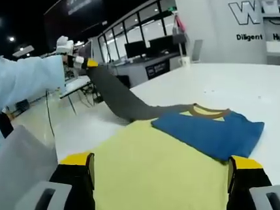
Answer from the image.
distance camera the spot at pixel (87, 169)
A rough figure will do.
Roughly 0.09 meters from the viewpoint.

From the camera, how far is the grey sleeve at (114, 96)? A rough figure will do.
I'd say 0.50 meters.

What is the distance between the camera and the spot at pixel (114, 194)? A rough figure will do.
It's about 0.22 meters away.

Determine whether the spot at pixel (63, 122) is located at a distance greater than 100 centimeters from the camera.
No.

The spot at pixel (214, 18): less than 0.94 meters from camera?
No.

